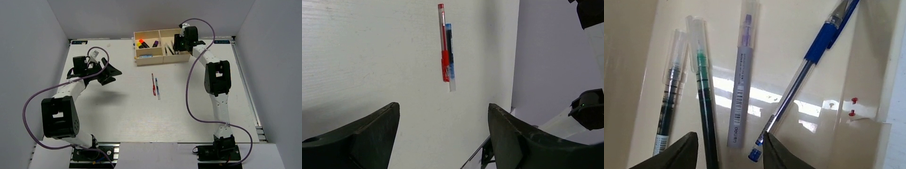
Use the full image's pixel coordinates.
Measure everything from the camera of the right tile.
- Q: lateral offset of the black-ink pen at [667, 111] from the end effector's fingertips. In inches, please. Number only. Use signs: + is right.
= -2.0
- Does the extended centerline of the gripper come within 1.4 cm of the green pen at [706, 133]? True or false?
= False
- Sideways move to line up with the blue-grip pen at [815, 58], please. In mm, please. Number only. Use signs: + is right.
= 60
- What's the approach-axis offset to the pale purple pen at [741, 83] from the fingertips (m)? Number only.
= 0.053
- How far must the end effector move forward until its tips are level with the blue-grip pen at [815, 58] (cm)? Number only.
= 6.0
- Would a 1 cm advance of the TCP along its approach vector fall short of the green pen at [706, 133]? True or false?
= True
